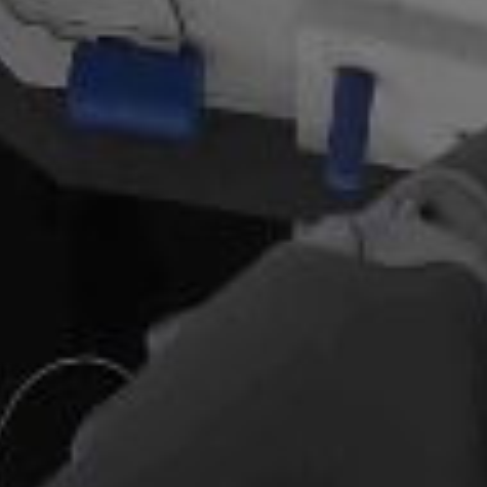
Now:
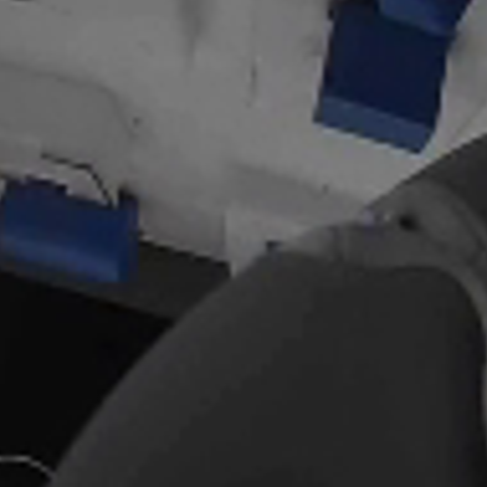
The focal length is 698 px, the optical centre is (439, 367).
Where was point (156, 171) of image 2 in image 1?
[225, 11]
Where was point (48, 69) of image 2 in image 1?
out of view
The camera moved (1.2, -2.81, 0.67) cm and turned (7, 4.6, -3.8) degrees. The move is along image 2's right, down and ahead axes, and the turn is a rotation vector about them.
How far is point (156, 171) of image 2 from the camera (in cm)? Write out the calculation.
In image 1: (225, 11)
Lens distortion: too large to triangulate
Depth ≈ 26.0 cm
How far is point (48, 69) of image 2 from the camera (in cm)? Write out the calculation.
In image 1: out of view, so can't triangulate
Depth ≈ 18.4 cm
